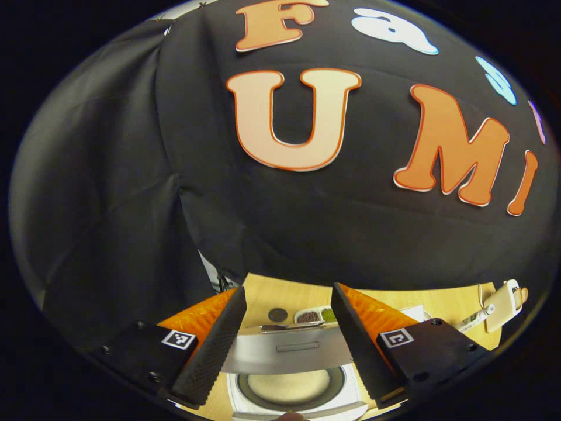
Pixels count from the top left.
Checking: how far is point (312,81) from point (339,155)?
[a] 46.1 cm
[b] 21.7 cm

b

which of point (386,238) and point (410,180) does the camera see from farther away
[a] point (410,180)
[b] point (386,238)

b

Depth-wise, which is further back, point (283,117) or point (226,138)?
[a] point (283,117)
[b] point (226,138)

b

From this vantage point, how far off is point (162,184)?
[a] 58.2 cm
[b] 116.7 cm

a

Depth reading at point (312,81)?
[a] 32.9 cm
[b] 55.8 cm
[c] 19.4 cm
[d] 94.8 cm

a

